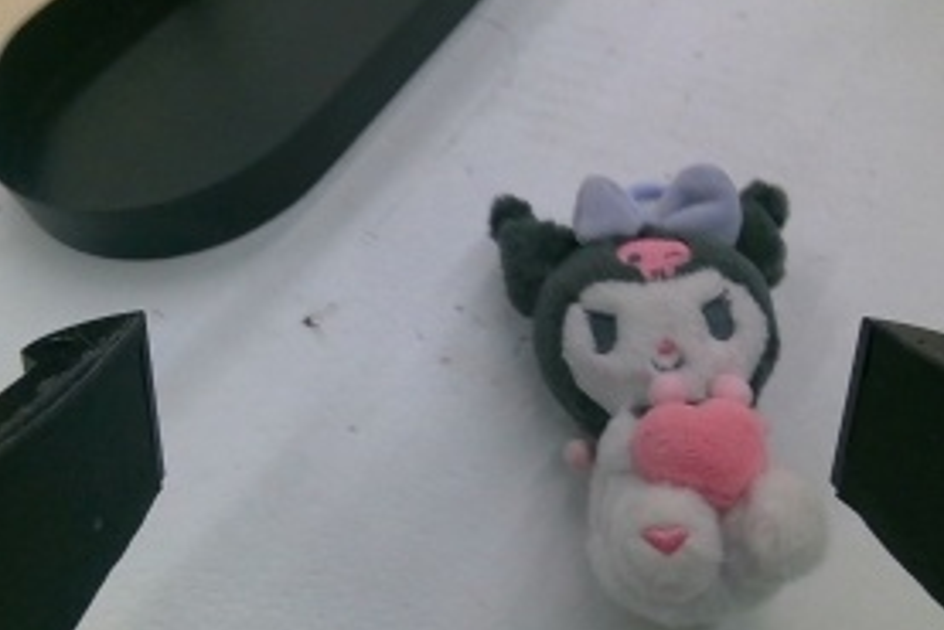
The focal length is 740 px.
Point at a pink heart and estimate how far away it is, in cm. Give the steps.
Location: (700, 451)
Opposite edges: (642, 422), (763, 469)
Size in the image = √((763 − 642)² + (469 − 422)²) = 130 px
Physical size ≈ 2.7 cm
Depth = focal length × physical size ÷ size in the image = 740 × 2.7 ÷ 130 = 15.4 cm
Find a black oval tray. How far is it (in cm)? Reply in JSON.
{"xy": [189, 86], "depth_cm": 33.2}
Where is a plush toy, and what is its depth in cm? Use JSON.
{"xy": [642, 284], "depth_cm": 19.0}
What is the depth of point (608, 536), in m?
0.172
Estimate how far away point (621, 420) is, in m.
0.180
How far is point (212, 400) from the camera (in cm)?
24.7
